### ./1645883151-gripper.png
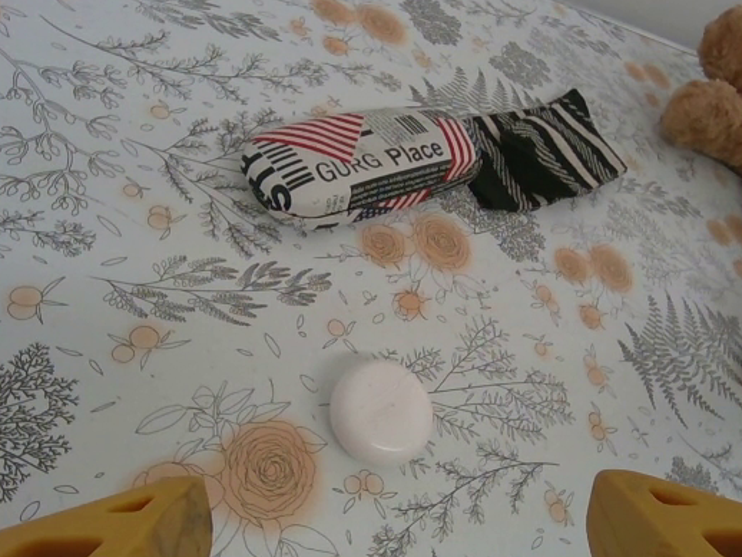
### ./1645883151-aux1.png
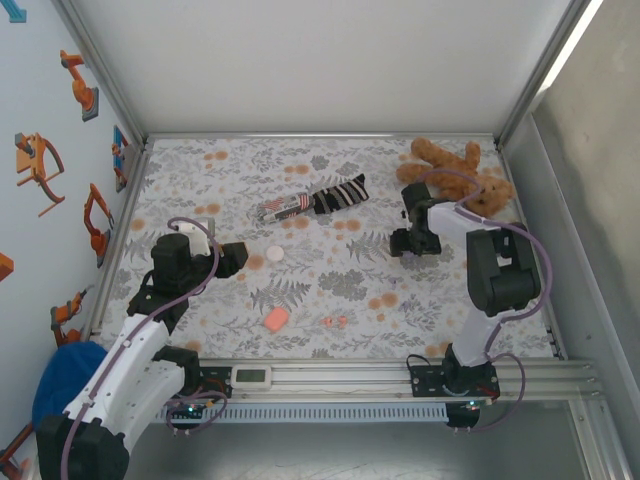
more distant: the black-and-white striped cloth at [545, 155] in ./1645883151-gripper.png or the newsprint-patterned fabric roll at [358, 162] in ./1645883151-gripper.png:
The black-and-white striped cloth.
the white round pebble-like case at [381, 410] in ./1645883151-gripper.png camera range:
253 mm.
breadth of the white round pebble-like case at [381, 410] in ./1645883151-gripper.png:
50 mm.
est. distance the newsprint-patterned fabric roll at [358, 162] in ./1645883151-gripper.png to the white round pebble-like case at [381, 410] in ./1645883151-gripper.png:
131 mm.
